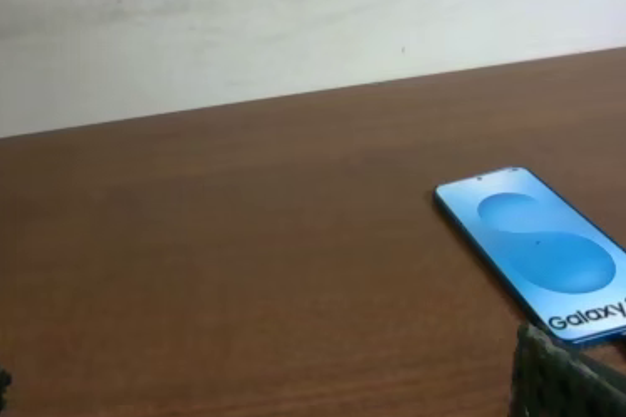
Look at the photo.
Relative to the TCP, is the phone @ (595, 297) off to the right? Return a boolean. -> True
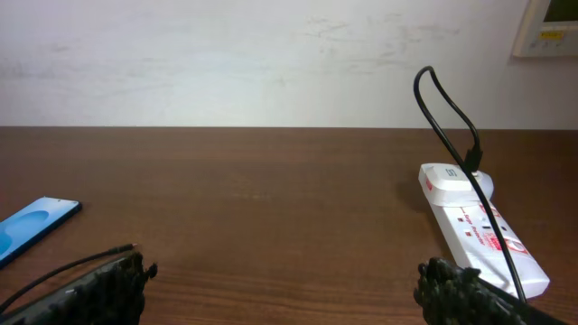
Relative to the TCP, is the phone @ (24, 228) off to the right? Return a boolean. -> False
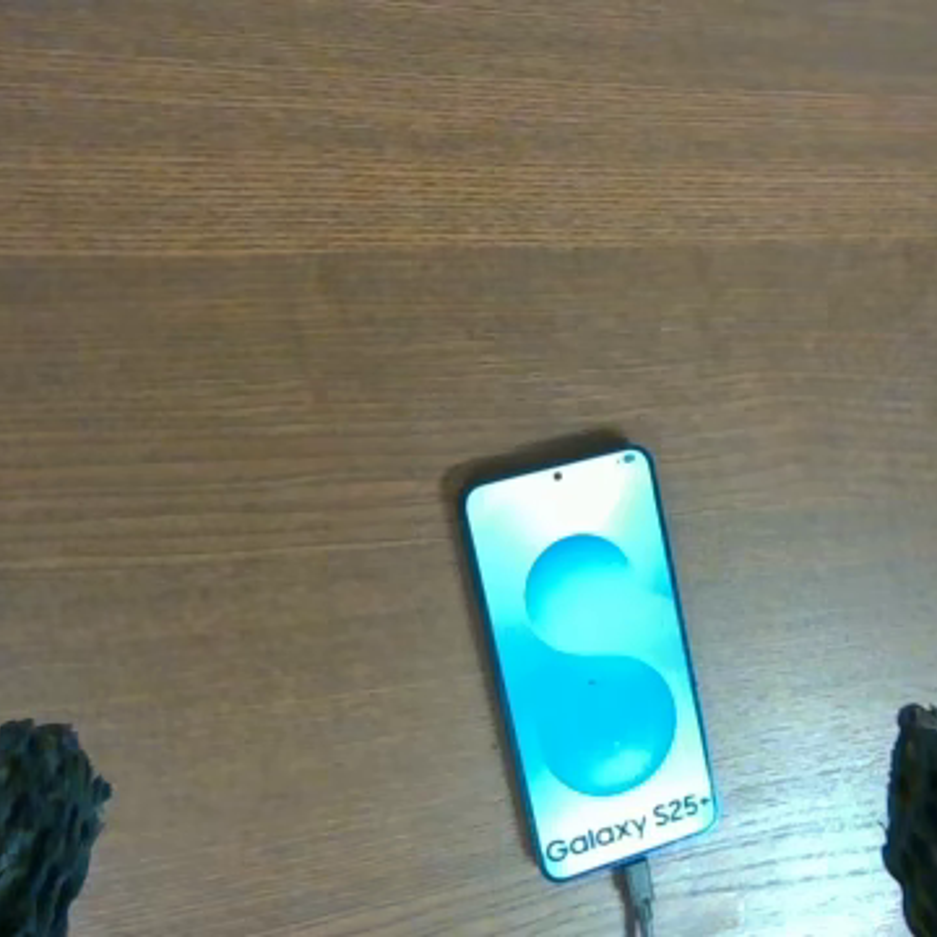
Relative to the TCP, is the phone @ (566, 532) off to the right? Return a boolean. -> True
